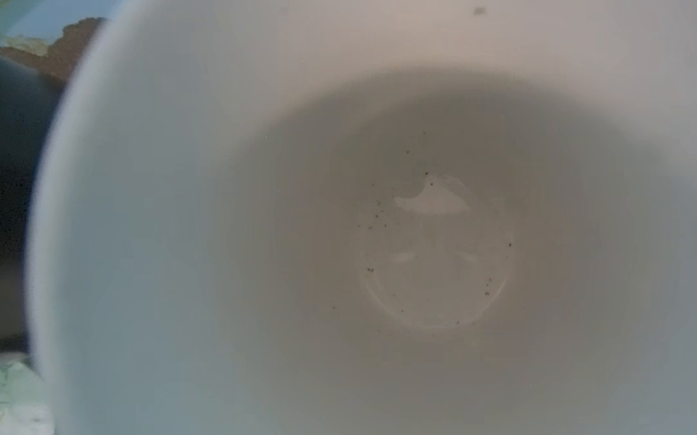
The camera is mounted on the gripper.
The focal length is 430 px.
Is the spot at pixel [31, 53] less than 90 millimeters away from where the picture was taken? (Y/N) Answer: N
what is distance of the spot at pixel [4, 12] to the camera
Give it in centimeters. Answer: approximately 18.9 centimeters
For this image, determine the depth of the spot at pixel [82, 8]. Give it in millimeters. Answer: approximately 183 millimeters
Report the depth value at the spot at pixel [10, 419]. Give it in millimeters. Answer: approximately 186 millimeters
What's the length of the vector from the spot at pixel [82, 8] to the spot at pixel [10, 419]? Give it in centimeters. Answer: approximately 14.5 centimeters
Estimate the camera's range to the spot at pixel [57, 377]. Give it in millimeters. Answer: approximately 49 millimeters
